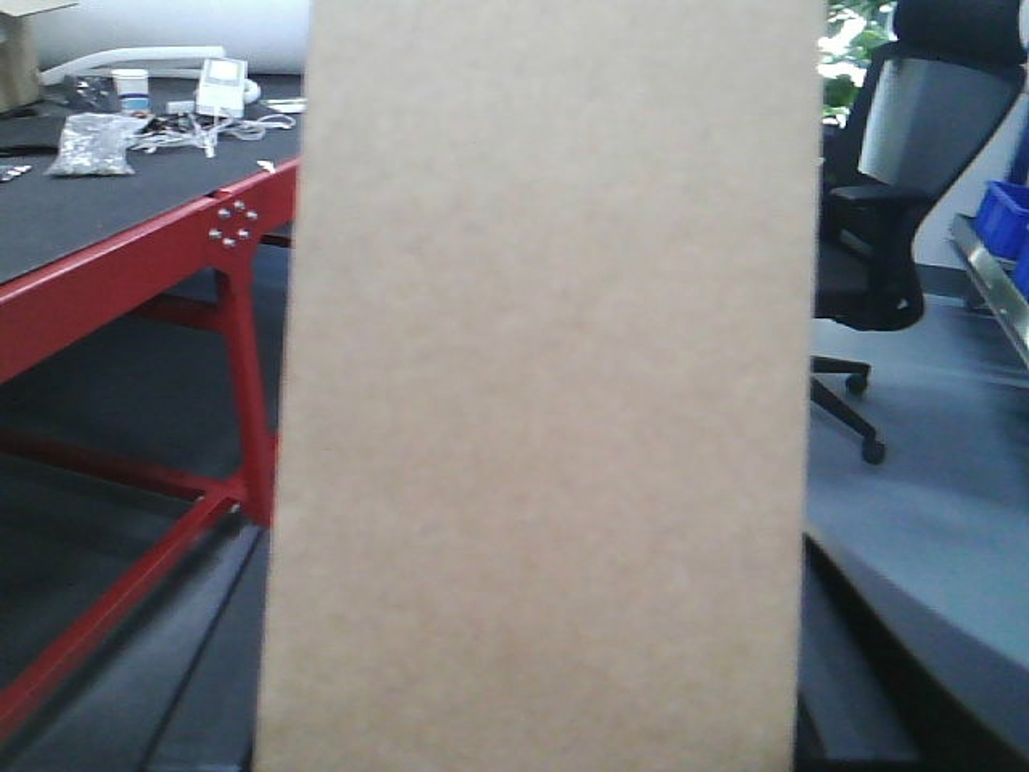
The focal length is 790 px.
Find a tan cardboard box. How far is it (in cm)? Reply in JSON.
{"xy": [549, 386], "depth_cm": 7.6}
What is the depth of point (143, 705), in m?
0.072
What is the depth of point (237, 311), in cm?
134.3
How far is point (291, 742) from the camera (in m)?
0.075
